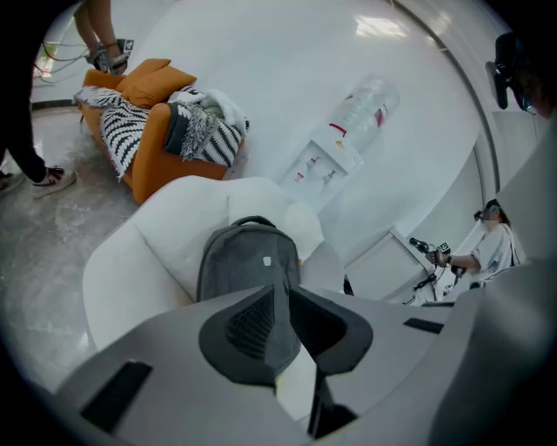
Prompt: does the camera sit more than 0.2 m from the spot at x=271, y=231
(Y/N)
Response: Y

Prompt: Please tell me the depth of the spot at x=255, y=126 as seen from the camera.
Response: 0.778 m

Prompt: The spot at x=352, y=154 from the spot at x=392, y=271, distance?
Response: 0.856 m

